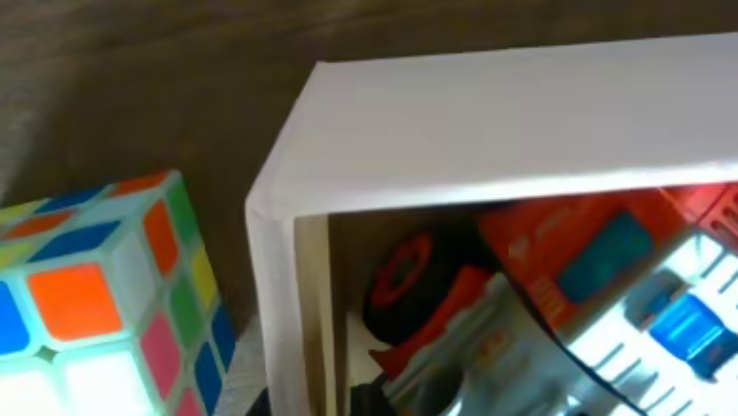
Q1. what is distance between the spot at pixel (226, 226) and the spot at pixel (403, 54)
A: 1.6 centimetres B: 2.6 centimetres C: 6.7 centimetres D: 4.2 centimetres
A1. C: 6.7 centimetres

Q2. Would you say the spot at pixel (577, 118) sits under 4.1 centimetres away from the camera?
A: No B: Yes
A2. A: No

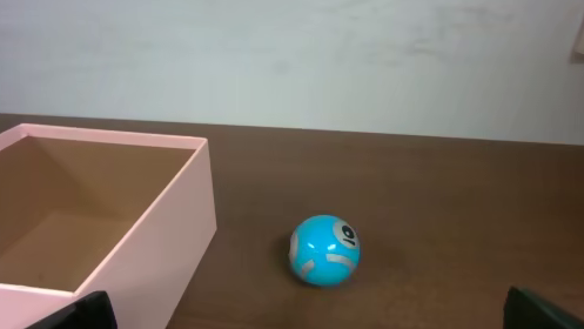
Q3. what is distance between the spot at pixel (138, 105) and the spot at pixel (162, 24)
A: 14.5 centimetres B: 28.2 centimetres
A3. A: 14.5 centimetres

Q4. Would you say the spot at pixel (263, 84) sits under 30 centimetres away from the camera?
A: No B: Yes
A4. A: No

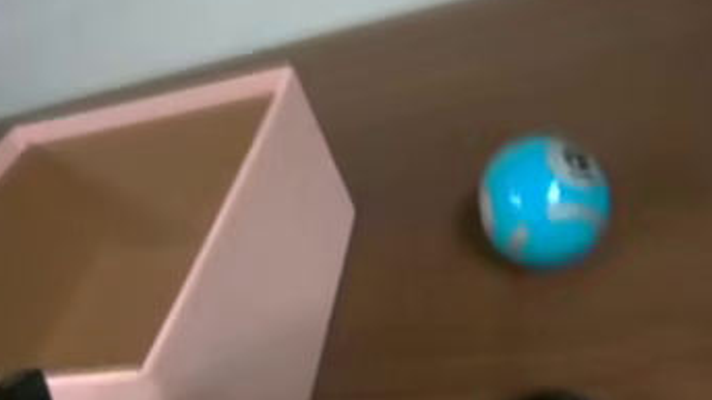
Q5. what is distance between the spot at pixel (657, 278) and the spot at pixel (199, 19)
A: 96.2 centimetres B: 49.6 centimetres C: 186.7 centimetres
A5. B: 49.6 centimetres

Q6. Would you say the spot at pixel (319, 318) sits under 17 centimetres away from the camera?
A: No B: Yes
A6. A: No

